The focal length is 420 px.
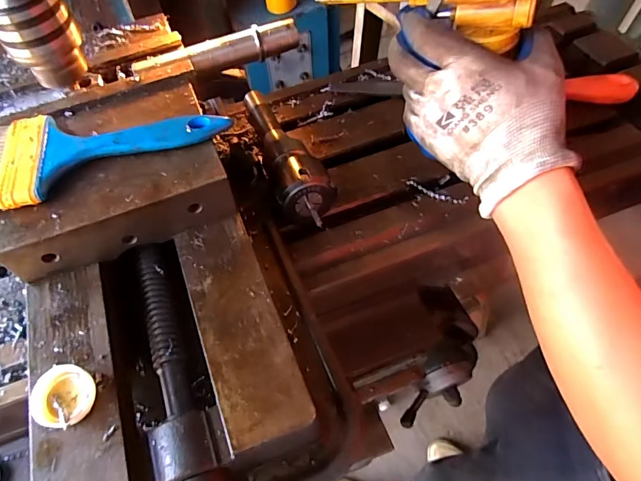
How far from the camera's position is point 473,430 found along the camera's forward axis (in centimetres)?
122.5

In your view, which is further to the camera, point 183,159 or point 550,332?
point 550,332

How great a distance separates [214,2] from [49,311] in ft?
1.888

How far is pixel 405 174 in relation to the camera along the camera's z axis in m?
0.409

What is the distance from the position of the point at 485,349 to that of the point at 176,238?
1.256m

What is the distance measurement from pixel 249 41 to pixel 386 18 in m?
1.349

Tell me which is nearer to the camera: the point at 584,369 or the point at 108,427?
the point at 108,427

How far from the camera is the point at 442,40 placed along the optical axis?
298mm

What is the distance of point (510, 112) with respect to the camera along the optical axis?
11.59 inches

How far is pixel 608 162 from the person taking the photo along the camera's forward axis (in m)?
0.417

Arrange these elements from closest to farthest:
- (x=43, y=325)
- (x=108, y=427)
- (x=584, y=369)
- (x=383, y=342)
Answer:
(x=108, y=427) → (x=43, y=325) → (x=584, y=369) → (x=383, y=342)

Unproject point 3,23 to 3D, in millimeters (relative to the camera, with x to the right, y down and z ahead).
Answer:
(-199, -136, 247)

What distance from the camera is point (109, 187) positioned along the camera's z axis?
0.861ft

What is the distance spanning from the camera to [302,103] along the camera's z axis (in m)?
0.469

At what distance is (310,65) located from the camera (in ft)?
2.648

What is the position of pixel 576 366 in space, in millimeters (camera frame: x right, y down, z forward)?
(167, 83, 295)

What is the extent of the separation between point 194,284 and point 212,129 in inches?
4.11

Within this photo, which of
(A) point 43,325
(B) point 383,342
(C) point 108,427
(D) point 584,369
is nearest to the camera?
(C) point 108,427

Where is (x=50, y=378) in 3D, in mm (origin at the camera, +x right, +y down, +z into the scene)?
(-153, 78, 226)

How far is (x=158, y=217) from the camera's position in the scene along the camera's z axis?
0.274 meters

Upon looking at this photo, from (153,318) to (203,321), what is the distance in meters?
0.048

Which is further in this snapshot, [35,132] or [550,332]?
[550,332]

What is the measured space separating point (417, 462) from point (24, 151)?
119.8 centimetres
